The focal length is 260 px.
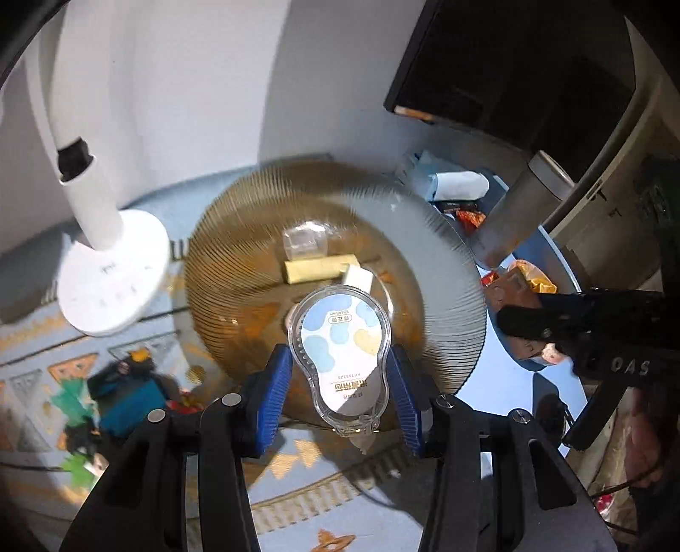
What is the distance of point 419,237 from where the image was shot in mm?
305

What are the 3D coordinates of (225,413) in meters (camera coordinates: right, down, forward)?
(-0.034, 0.040, 0.068)

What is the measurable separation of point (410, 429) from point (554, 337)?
9.9cm

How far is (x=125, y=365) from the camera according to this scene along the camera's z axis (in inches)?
6.53

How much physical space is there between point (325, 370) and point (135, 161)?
313 millimetres

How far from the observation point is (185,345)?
0.673 feet

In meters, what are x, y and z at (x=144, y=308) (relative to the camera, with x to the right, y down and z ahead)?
(-0.183, 0.023, 0.198)

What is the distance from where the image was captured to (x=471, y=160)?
18.79 inches

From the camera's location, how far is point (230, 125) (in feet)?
0.81

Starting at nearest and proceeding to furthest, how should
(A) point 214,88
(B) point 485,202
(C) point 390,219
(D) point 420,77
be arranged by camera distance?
(D) point 420,77 < (A) point 214,88 < (C) point 390,219 < (B) point 485,202

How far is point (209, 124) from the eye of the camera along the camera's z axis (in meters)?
0.23

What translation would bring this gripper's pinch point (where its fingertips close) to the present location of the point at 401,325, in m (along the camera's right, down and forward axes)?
(0.069, 0.011, 0.143)

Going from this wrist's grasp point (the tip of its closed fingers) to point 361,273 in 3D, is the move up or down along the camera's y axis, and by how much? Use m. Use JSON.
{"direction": "up", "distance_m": 0.044}

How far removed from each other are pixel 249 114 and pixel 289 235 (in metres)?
0.16

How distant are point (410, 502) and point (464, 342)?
0.543ft

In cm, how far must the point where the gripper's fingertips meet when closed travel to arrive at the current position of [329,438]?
11.9

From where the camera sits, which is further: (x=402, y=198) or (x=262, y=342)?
(x=402, y=198)

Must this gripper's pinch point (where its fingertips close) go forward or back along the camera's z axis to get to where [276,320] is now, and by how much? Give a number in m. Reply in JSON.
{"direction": "forward", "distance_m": 0.109}

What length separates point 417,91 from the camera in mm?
190

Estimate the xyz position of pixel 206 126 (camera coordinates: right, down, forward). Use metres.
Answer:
(-0.150, -0.180, 0.234)

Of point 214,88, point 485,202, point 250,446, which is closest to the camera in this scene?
point 250,446

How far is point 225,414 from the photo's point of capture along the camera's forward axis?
2.65 inches

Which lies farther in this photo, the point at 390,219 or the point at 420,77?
the point at 390,219

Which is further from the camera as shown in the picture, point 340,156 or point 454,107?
point 340,156

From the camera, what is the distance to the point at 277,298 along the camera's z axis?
0.826ft

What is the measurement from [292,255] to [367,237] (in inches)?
4.32

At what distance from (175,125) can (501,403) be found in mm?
503
